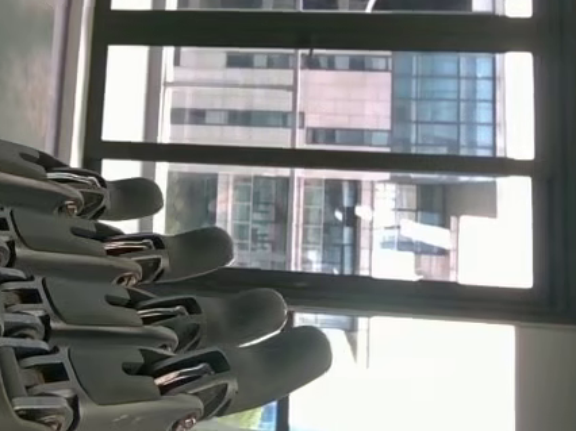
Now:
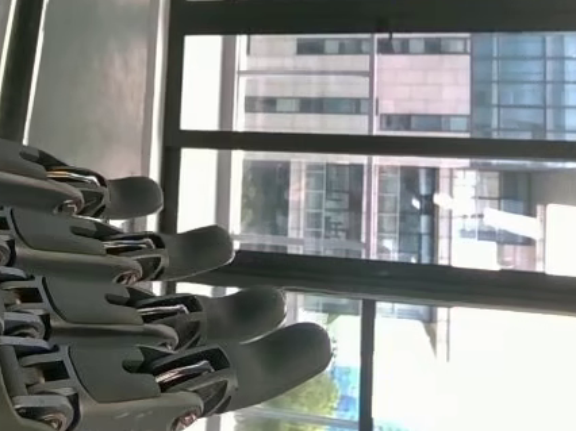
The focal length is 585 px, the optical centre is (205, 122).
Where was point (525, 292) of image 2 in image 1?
[437, 301]
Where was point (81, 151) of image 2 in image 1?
out of view
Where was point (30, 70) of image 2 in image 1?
out of view
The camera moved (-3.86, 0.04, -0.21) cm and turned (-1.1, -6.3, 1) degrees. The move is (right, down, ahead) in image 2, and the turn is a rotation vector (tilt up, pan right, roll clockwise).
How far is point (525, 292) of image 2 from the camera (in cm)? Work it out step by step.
Match in image 1: (437, 301)
Lens distortion: small
Without the rotation = (437, 301) rotated by (1.1, 6.3, -1) degrees = (517, 293)
Disparity in x = 517 - 525 = -8 px, too small to triangulate
Depth ~ 213.3 cm
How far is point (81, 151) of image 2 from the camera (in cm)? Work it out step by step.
Match in image 1: out of view, so can't triangulate
Depth ~ 60.3 cm
